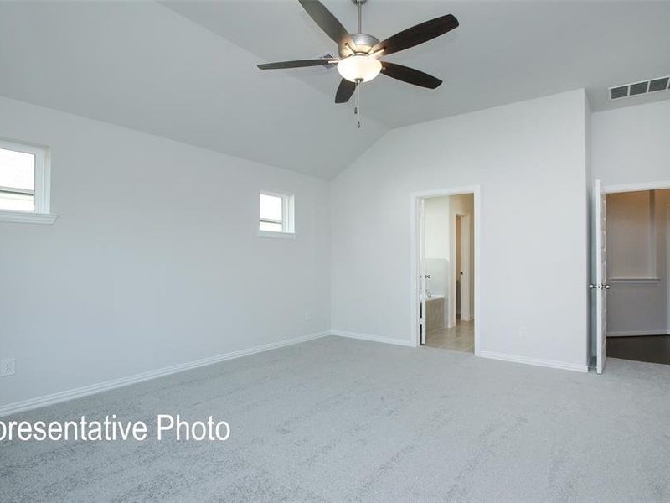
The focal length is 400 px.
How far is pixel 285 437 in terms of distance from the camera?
273cm

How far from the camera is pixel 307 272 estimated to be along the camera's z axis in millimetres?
5959

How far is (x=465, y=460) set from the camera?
2378mm

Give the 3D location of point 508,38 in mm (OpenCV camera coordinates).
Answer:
(1426, -1742, 3256)

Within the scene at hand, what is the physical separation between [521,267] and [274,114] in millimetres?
3317

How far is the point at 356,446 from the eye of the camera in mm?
2584

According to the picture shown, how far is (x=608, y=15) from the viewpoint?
9.58 feet

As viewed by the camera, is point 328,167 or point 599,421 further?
point 328,167

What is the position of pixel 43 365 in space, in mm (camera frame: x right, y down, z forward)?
(-2392, 929, 3334)

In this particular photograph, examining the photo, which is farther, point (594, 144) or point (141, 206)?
point (594, 144)

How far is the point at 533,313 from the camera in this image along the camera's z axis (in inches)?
177

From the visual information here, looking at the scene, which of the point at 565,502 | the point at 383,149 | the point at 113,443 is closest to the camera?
the point at 565,502

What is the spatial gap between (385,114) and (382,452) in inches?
156

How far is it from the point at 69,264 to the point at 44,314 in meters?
0.45

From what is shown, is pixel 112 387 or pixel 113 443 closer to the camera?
pixel 113 443

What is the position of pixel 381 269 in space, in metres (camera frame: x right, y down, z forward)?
(0.67, 0.26, 5.79)

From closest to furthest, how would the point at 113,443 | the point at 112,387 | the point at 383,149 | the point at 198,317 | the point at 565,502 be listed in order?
the point at 565,502, the point at 113,443, the point at 112,387, the point at 198,317, the point at 383,149

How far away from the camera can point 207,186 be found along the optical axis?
4.64 meters

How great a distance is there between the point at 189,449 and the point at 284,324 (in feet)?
9.88

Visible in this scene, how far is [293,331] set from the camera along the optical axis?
570 centimetres

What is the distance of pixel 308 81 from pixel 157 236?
7.36 feet

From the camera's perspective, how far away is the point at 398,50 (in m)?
2.33

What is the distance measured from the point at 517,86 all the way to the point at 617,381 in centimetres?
311
